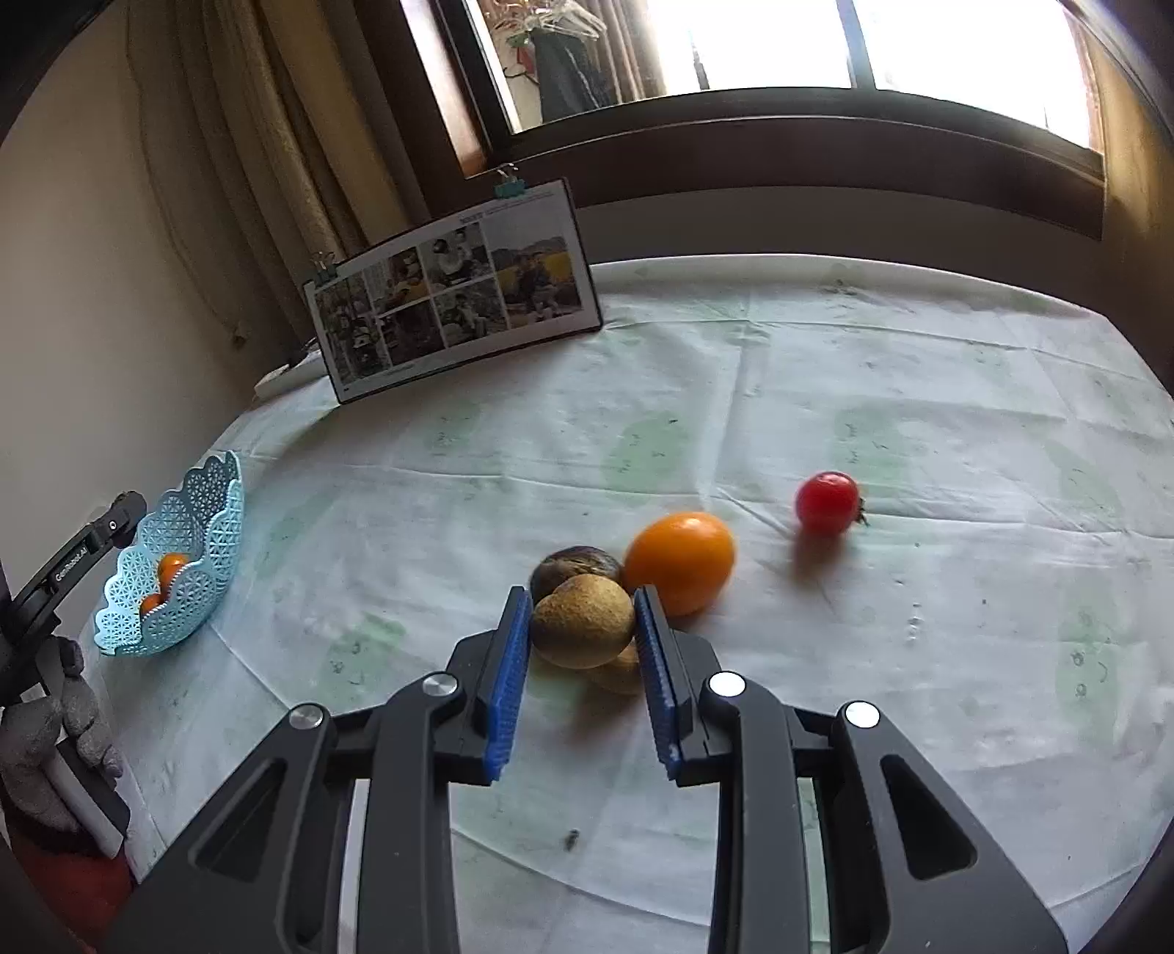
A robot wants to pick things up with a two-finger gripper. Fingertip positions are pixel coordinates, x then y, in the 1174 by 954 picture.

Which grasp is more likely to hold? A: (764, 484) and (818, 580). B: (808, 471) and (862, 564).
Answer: B

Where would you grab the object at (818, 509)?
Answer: [[778, 523], [869, 501]]

